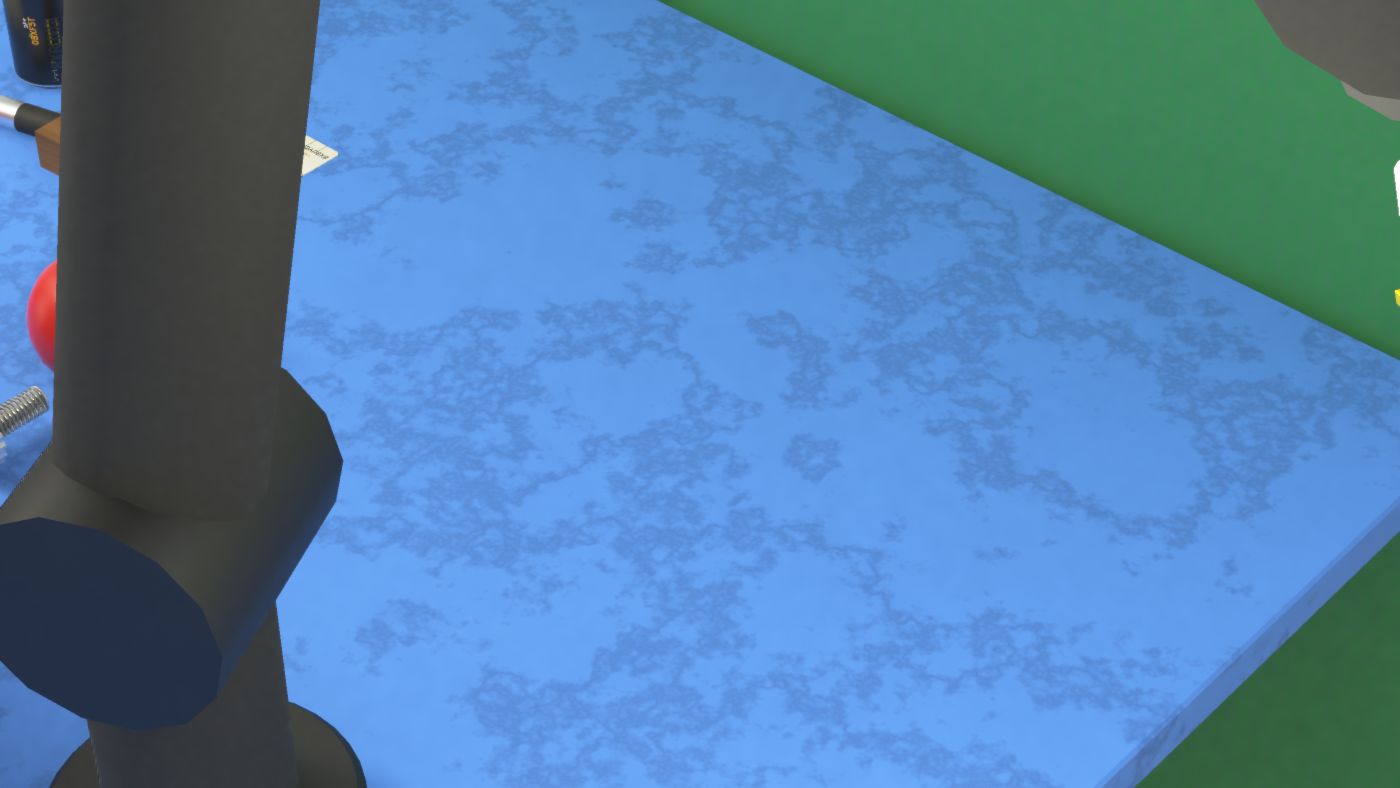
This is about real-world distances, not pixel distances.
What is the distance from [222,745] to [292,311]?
441 millimetres

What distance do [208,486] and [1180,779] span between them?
95.7cm

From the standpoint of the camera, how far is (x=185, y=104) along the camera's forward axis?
31.33 inches

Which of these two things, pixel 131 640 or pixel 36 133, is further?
pixel 36 133

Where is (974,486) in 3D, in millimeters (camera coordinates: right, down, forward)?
(142, 48, 1302)

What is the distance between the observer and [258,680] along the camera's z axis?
1.01m

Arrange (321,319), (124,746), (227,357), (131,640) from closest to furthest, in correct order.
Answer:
(227,357), (131,640), (124,746), (321,319)

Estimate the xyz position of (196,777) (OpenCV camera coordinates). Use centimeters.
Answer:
(-20.3, 15.4, 101.5)

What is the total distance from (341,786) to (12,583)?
8.27 inches

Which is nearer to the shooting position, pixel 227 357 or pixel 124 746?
pixel 227 357

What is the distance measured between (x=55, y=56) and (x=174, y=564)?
0.73 m

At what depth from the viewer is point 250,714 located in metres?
1.01

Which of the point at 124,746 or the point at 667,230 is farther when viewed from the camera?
the point at 667,230

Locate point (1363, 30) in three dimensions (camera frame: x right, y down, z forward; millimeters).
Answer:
(164, -90, 624)

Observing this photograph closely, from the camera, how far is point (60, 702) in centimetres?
97.2

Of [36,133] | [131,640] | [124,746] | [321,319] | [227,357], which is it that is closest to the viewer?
[227,357]

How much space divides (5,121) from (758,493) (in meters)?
0.56

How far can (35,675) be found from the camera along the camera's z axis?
3.169ft

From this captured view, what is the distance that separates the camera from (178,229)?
830 mm

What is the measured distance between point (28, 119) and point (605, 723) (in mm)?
600

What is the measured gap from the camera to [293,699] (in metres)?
1.18

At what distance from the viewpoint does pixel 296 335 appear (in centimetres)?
139.1

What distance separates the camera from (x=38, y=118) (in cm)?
152.4
